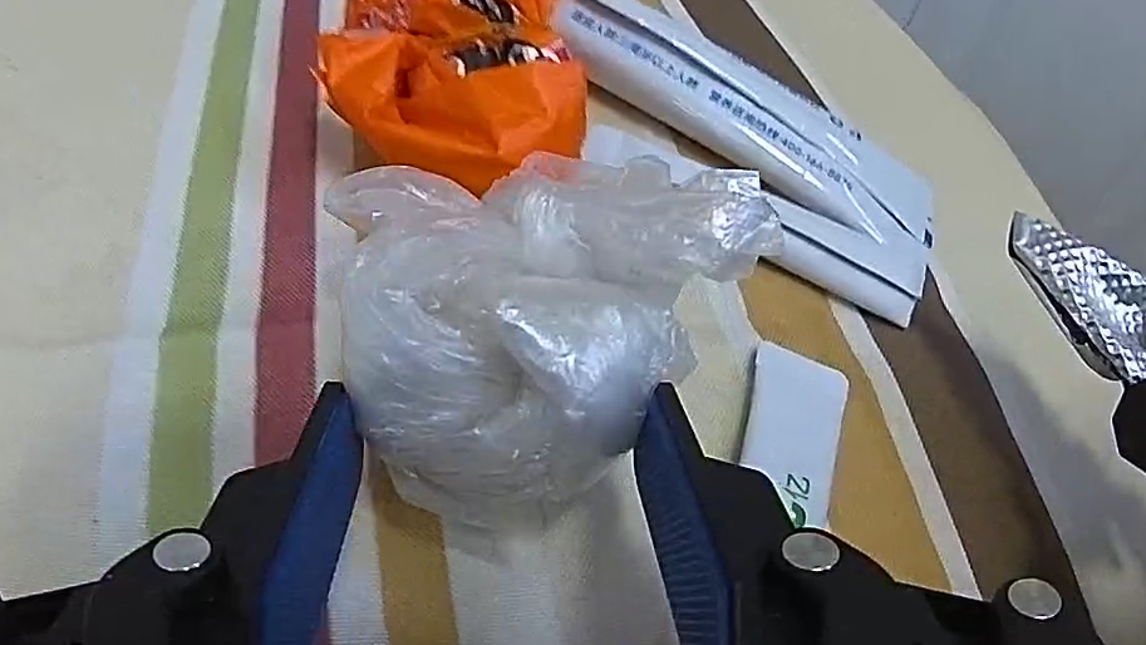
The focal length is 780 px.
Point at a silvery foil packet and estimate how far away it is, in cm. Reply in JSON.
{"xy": [1102, 301], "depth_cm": 12.9}
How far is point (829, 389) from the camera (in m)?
0.157
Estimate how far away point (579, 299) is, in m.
0.108
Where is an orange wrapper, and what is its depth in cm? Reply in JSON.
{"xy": [447, 69], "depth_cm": 16.8}
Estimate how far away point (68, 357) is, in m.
0.141
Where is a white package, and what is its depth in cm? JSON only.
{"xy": [510, 335], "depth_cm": 10.4}
